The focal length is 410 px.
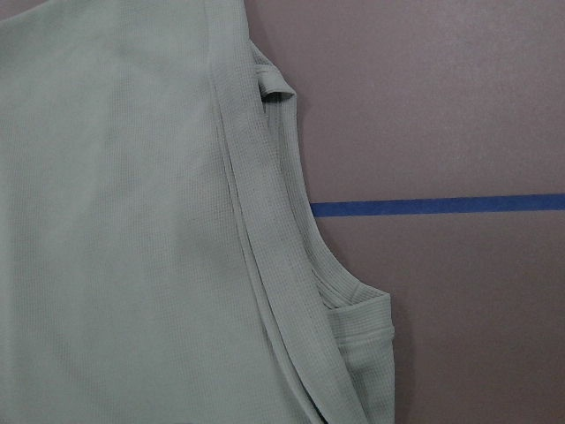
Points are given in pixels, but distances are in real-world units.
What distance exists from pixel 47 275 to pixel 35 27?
0.244 meters

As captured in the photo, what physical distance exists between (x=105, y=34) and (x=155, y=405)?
314 millimetres

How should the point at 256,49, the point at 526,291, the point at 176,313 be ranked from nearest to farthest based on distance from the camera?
1. the point at 526,291
2. the point at 176,313
3. the point at 256,49

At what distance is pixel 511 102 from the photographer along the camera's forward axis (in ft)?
0.866

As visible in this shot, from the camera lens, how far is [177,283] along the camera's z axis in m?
0.293

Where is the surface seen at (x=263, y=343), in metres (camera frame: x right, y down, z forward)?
(-0.013, 0.087, 0.269)

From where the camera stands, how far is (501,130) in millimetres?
262

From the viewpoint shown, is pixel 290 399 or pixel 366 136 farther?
pixel 366 136

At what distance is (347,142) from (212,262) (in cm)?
12.6

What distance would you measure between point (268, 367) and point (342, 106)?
0.185m

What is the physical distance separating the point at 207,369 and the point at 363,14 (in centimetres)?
27.8

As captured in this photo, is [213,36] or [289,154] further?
[213,36]

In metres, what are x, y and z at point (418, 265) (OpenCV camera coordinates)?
(0.086, 0.035, 0.259)

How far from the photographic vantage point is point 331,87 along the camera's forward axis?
296 millimetres

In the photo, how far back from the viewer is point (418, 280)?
10.12 inches

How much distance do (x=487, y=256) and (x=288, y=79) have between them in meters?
0.185

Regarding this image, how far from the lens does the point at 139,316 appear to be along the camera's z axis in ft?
0.975

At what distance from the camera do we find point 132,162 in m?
0.325

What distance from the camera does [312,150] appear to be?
11.43 inches

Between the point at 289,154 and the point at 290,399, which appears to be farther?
the point at 289,154

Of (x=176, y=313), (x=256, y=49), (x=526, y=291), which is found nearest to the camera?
(x=526, y=291)

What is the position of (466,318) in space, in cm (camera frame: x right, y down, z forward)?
(11.0, 6.5, 24.6)

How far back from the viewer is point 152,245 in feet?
0.992
